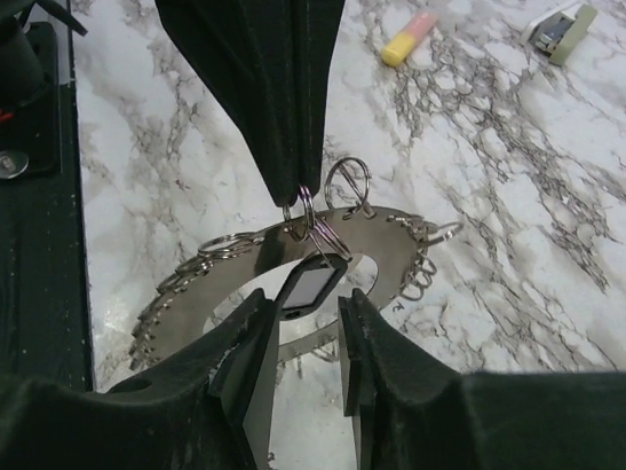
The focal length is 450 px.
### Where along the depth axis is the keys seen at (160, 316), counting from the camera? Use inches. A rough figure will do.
6 inches.

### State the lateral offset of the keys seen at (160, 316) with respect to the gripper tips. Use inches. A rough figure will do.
Probably 2 inches left.

